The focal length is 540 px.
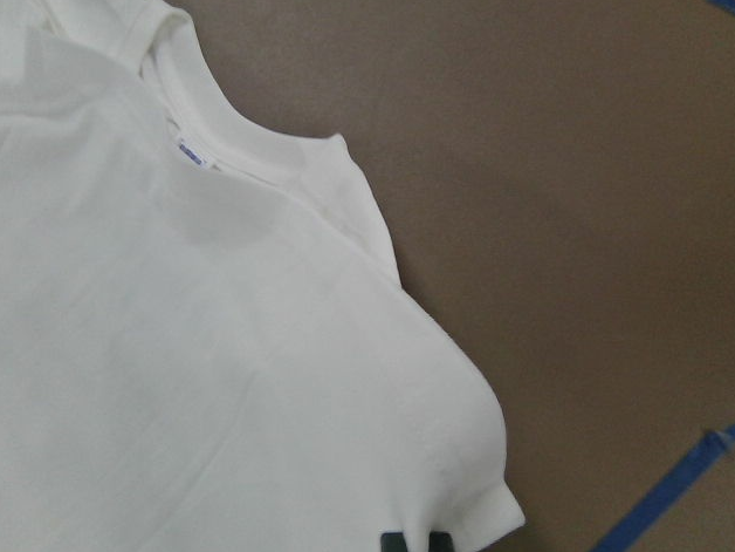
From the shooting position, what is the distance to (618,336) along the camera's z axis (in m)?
0.25

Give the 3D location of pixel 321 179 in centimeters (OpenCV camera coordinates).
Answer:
(-2.4, -5.0, 28.4)

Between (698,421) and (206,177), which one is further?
(206,177)

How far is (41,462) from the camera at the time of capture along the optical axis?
0.924 feet

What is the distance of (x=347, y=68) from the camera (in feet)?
0.98

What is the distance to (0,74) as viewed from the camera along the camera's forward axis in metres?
0.34

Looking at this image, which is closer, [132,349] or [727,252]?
[727,252]

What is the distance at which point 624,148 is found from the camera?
0.867 ft

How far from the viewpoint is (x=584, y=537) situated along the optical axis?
23.5 cm

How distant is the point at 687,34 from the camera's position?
0.27 metres

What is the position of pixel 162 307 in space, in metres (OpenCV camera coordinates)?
(-0.108, 0.017, 0.286)

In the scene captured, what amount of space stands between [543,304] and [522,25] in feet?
0.49

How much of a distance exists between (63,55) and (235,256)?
175 mm

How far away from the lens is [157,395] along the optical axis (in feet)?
0.91

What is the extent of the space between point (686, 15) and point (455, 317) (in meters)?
0.19

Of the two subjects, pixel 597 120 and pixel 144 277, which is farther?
pixel 144 277

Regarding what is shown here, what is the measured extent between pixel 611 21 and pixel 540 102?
57 mm

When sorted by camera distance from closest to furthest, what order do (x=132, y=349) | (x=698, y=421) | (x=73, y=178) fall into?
1. (x=698, y=421)
2. (x=132, y=349)
3. (x=73, y=178)

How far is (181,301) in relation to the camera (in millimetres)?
285

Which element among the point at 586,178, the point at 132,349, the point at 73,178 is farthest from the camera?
the point at 73,178

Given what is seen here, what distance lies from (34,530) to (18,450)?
0.04m

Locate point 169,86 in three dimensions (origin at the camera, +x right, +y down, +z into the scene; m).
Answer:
(-0.114, -0.109, 0.312)

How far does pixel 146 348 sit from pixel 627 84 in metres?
0.28
